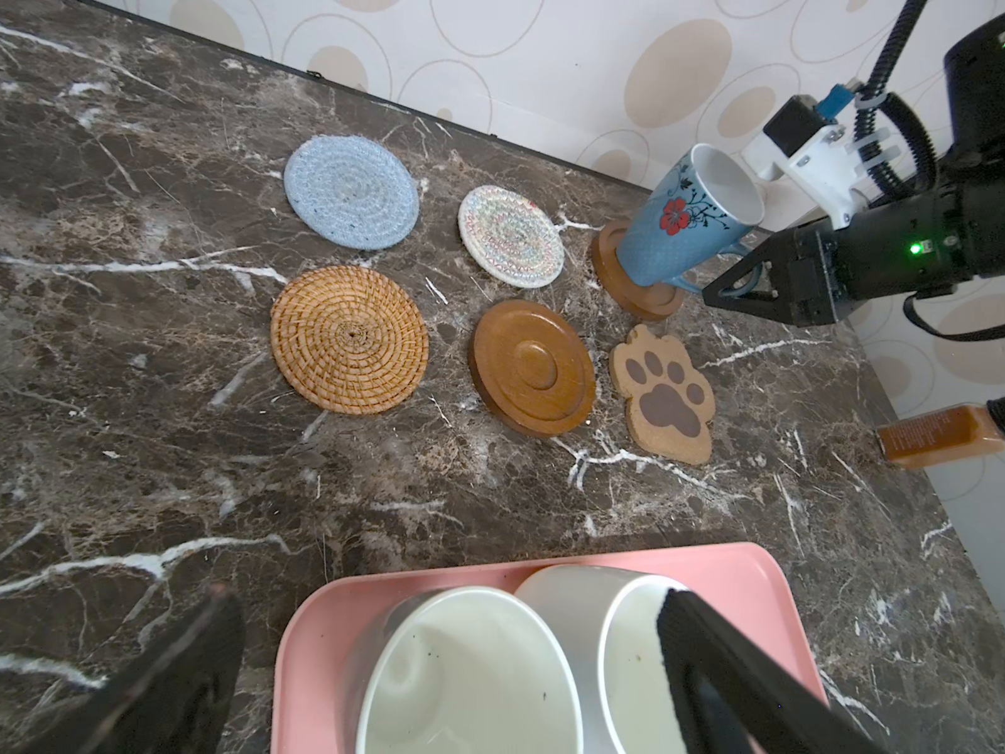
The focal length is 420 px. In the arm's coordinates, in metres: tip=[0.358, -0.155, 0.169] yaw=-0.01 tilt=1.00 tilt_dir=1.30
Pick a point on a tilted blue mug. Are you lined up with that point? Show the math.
Tilted blue mug: pixel (678, 225)
Going straight down, the gripper lands at: (337, 620)
Gap right in the picture ≈ 0.244 m
Gap up in the picture ≈ 0.279 m
Picture right, in the arm's axes = (cos(yaw), sin(yaw)) = (cos(-0.01), sin(-0.01)) = (1.000, -0.010)
Picture up, in the arm's axes = (-sin(yaw), cos(yaw)) = (0.010, 1.000)
Move = gap right × picture right + gap up × picture up = 0.244 × (1.000, -0.010) + 0.279 × (0.010, 1.000) = (0.247, 0.277) m
Goal = tip + move = (0.358, -0.155) + (0.247, 0.277) = (0.605, 0.122) m
Length of the move = √(0.247² + 0.277²) = 0.371 m
Lined up (within 0.02 m)? 0.371 ≥ 0.02, so no
